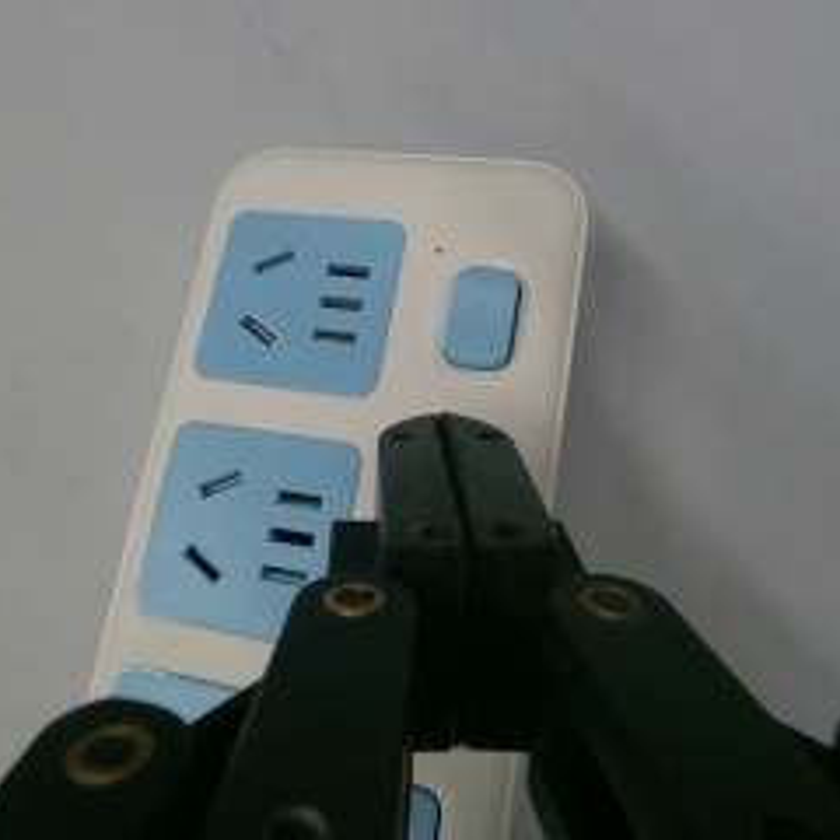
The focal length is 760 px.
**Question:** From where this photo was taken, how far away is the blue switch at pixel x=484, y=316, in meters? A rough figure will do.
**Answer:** roughly 0.13 meters

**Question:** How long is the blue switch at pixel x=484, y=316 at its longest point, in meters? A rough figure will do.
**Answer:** roughly 0.02 meters

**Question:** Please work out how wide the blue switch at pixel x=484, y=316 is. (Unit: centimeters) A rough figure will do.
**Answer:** roughly 1 centimeter

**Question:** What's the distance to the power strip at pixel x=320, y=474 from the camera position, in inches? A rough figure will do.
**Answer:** roughly 5 inches

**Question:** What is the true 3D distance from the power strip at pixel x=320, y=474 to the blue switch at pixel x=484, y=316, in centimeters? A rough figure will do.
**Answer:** roughly 4 centimeters

